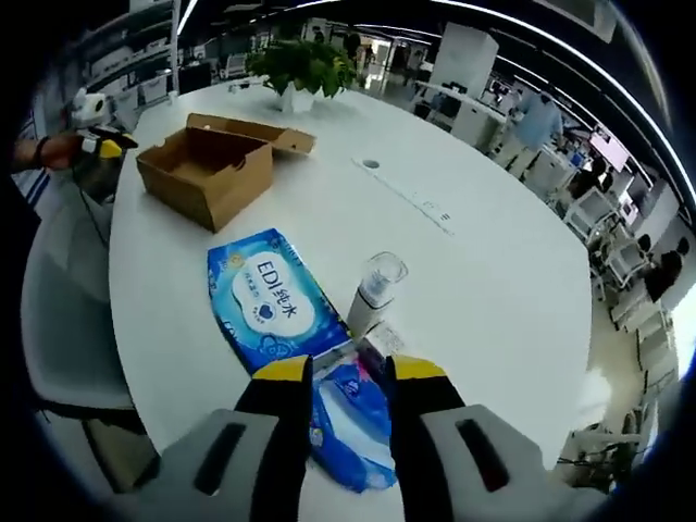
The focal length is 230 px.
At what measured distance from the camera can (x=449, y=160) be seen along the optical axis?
2.028 ft

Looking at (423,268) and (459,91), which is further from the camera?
(459,91)

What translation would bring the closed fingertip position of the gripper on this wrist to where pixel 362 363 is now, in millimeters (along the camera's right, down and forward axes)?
(2, 49, 80)

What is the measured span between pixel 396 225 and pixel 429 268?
0.096m

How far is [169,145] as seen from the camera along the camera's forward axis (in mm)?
361

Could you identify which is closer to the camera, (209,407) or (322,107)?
(209,407)

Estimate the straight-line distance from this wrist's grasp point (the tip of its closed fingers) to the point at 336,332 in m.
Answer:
0.100

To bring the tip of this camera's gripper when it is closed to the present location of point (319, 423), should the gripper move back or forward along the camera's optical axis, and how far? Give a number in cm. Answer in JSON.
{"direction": "forward", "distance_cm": 2.3}

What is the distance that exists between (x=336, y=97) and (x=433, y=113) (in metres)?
3.399

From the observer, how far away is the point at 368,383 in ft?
0.617

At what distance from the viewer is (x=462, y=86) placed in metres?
3.468

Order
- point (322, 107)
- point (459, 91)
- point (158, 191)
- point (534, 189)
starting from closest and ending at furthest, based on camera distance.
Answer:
point (158, 191) < point (322, 107) < point (534, 189) < point (459, 91)

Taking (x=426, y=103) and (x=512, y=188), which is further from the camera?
(x=426, y=103)

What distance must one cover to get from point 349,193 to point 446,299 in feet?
0.848

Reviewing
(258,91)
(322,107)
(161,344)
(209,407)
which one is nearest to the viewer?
(209,407)

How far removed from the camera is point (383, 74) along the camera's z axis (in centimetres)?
436.1

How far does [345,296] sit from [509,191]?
0.654 m

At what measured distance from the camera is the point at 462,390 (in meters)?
0.228

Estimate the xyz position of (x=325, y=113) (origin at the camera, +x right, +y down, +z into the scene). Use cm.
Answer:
(-8.6, -53.0, 72.3)

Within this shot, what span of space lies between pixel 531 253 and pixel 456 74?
17.422 ft

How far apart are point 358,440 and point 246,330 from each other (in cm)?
15.0

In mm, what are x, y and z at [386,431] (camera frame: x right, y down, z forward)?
(32, 146, 150)

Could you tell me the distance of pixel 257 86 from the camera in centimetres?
103.0

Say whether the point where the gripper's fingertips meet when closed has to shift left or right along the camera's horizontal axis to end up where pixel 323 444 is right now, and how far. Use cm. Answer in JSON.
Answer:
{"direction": "left", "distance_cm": 3.2}

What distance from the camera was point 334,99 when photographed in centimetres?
88.0

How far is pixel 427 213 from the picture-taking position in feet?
1.392

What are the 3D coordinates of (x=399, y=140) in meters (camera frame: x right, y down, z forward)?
(0.158, -0.366, 0.641)
